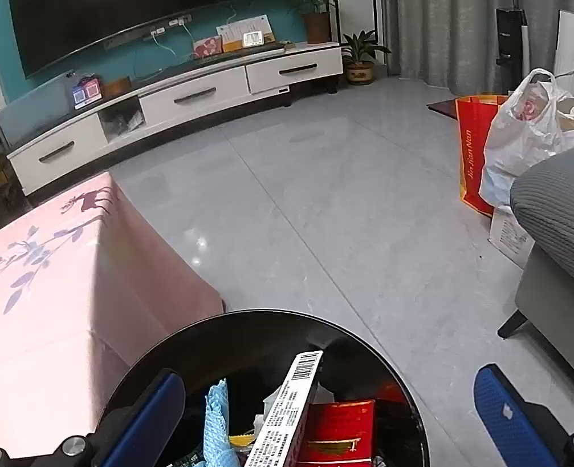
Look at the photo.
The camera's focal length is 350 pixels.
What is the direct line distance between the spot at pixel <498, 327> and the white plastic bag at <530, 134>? 42 cm or so.
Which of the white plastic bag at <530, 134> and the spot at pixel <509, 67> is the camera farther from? The farther one is the spot at pixel <509, 67>.
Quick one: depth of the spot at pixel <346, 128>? Maybe 161 cm.
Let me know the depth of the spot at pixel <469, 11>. Estimated at 152 cm.
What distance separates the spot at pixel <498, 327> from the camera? Somewhere near 64 cm.
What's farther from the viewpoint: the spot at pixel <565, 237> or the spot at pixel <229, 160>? The spot at pixel <229, 160> is the farther one.
